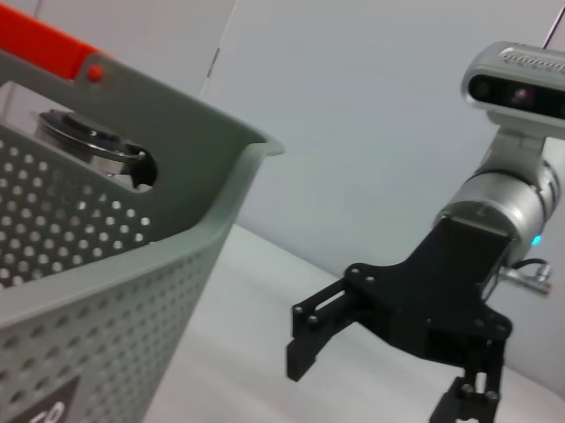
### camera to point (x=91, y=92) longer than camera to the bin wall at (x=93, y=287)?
Yes.

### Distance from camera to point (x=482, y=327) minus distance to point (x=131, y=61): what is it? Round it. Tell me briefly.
-59 cm.

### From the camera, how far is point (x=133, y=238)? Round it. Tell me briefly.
36 cm.

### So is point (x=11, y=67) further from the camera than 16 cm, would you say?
Yes.

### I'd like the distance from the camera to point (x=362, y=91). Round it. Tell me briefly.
It's about 83 cm away.

